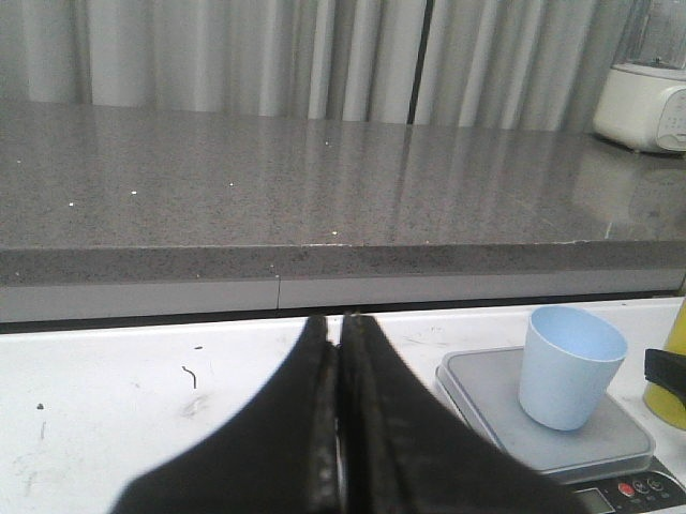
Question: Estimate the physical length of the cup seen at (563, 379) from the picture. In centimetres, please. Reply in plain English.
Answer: At full length, the cup seen at (563, 379) measures close to 10.1 cm.

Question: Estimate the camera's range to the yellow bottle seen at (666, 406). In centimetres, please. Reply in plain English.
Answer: Looking through the camera, the yellow bottle seen at (666, 406) is about 51.4 cm away.

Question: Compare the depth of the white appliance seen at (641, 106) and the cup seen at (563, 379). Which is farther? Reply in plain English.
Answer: Comparing the cup seen at (563, 379) and the white appliance seen at (641, 106), the more distant object is the white appliance.

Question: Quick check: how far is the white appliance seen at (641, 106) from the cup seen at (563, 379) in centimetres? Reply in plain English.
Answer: Straight-line distance, the white appliance seen at (641, 106) to the cup seen at (563, 379): 96.4 cm.

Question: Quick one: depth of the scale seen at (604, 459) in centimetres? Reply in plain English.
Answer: The scale seen at (604, 459) sits 41.5 cm from the camera.

